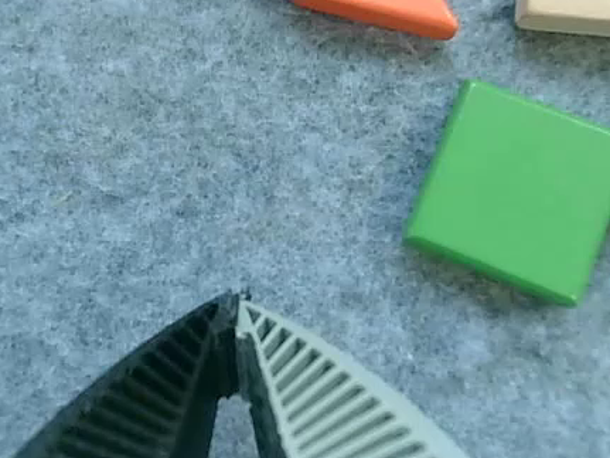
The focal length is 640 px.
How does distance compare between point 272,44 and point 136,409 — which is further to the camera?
point 272,44

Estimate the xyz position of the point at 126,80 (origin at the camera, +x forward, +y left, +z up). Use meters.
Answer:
(0.140, 0.040, 0.033)

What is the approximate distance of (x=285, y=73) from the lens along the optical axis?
139 mm

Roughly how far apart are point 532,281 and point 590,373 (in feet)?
0.081

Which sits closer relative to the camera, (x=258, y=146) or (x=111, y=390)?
(x=111, y=390)

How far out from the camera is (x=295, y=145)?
0.138 metres

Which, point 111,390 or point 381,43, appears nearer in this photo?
point 111,390

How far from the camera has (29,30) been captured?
141mm

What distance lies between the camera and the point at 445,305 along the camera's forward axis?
0.134m

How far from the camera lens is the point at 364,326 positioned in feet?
0.442

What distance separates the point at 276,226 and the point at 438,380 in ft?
0.151

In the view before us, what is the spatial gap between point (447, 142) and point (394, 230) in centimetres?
2.1

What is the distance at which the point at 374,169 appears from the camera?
0.449 ft

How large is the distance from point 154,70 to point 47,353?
0.217ft

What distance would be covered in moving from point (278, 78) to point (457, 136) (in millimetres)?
40

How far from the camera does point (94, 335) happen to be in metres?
0.136

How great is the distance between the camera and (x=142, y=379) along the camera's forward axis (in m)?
0.103

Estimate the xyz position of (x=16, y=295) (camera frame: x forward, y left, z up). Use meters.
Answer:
(0.137, 0.063, -0.015)

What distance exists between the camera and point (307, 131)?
0.138m

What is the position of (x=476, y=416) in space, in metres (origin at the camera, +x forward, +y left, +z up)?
(0.133, -0.035, -0.038)
